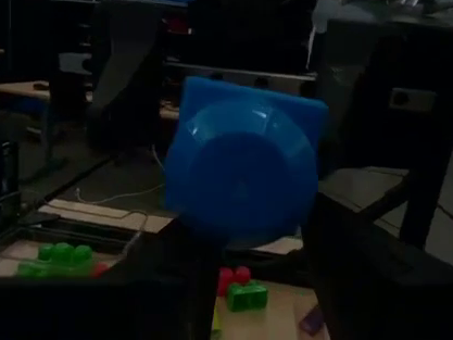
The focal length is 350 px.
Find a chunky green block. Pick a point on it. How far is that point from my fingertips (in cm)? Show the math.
Where the fingertips would meet: at (266, 209), depth: about 11.0 cm
Chunky green block: at (247, 297), depth: about 56.9 cm
Forward = object depth - fingertip depth = 56.9 - 11.0 = 45.9 cm
Right of the fingertips: about 1.1 cm
Down from the fingertips: about 22.3 cm
Distance = sqrt(forward^2 + right^2 + down^2) = sqrt(45.9^2 + 1.1^2 + 22.3^2) = 51.0 cm
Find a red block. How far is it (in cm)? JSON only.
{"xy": [242, 276], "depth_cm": 60.2}
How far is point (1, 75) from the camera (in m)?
3.477
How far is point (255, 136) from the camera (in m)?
0.072
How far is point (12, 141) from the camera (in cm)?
218.6
